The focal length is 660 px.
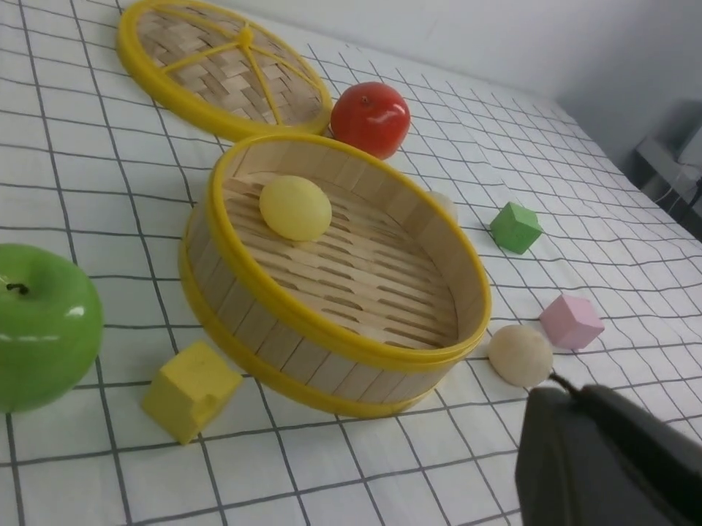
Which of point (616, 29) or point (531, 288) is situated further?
point (616, 29)

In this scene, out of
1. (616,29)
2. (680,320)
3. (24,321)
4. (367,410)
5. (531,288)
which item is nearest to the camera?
(24,321)

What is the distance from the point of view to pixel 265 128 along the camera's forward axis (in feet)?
1.95

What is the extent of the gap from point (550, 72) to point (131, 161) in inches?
33.95

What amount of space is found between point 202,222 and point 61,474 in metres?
0.17

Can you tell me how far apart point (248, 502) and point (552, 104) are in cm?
105.0

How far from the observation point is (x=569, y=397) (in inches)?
4.38

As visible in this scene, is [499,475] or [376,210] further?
[376,210]

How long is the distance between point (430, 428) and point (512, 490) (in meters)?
0.07

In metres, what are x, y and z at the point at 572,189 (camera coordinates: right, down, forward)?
(0.321, -0.107, 0.984)

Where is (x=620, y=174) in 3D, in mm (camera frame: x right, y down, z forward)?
(453, -149, 1151)

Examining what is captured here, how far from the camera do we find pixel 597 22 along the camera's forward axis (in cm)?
111.4

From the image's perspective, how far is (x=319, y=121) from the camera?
0.65 m

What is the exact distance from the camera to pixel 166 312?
0.41 m

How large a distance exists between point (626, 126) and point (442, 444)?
42.37 inches

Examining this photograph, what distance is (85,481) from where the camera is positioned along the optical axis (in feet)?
1.03

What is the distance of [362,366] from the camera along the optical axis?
1.301 ft

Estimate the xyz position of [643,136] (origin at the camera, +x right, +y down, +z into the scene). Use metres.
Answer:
(0.597, -0.258, 1.400)

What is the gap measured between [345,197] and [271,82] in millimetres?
150

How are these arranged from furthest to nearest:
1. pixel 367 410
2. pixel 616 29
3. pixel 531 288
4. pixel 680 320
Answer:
1. pixel 616 29
2. pixel 680 320
3. pixel 531 288
4. pixel 367 410

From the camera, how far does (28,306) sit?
285 millimetres

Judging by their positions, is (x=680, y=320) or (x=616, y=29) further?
(x=616, y=29)

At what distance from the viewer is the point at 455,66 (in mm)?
1054
